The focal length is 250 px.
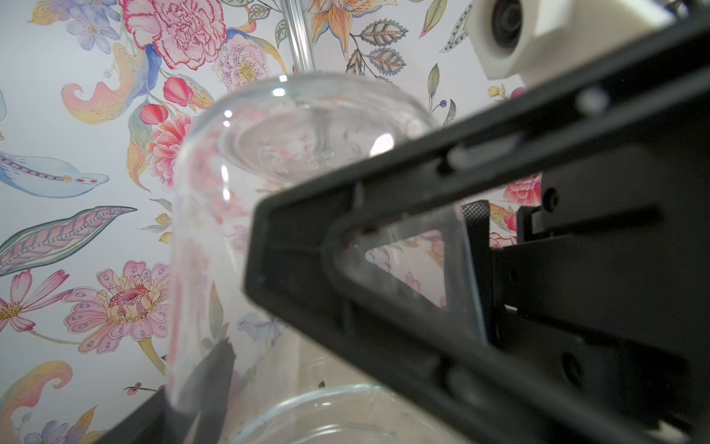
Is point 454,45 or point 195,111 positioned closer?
point 454,45

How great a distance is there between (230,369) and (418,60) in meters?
0.52

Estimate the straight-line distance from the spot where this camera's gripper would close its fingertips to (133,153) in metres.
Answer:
0.49

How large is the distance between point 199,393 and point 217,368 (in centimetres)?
1.0

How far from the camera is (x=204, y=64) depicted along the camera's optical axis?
1.523 feet

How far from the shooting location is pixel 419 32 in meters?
0.45

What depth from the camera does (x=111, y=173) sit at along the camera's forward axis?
0.38 meters

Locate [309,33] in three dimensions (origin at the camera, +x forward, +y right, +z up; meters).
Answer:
(0.589, -0.099, 0.406)

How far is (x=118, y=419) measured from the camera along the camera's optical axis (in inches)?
16.41

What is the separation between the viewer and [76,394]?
14.80 inches

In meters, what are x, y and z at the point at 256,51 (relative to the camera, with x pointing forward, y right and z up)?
(0.537, -0.204, 0.332)

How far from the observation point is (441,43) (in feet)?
1.42

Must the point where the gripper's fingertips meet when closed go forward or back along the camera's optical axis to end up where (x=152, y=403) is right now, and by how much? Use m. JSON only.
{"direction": "back", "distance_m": 0.029}

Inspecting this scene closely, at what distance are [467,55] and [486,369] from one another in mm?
497

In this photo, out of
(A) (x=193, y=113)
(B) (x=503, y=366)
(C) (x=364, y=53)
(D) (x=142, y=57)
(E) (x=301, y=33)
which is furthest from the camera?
(E) (x=301, y=33)

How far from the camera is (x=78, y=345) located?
373mm

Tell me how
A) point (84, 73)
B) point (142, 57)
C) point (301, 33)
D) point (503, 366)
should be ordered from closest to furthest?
point (503, 366) → point (84, 73) → point (142, 57) → point (301, 33)

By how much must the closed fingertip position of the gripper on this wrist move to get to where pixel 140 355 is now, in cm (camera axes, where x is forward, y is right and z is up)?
(33.6, -36.7, -17.5)

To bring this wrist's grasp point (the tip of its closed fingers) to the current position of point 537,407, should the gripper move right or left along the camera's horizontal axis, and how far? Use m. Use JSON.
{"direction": "right", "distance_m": 0.025}

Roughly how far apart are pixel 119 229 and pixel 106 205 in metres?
0.04

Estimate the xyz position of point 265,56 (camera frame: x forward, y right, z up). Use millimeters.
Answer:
(552, -190, 333)

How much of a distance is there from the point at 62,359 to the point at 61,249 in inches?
5.99

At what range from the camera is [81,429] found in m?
0.38

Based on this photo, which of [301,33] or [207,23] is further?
[301,33]

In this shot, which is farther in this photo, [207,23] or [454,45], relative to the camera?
[207,23]

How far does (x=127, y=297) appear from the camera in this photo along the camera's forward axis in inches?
16.15

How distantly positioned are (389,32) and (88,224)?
0.59m
